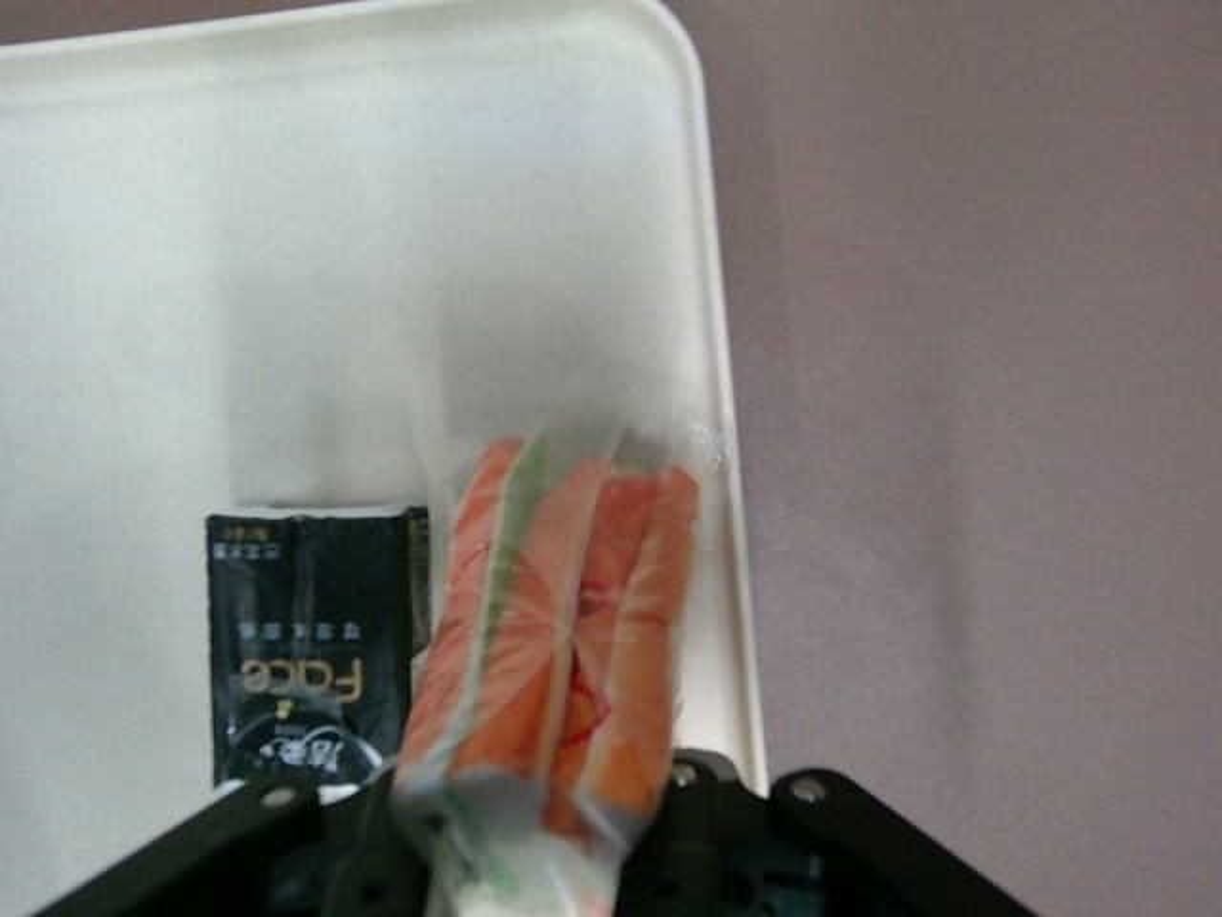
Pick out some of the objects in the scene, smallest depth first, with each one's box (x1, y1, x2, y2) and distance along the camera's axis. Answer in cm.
1. black tissue packet: [206, 508, 432, 785]; 18.5 cm
2. white plastic tray: [0, 0, 766, 913]; 21.4 cm

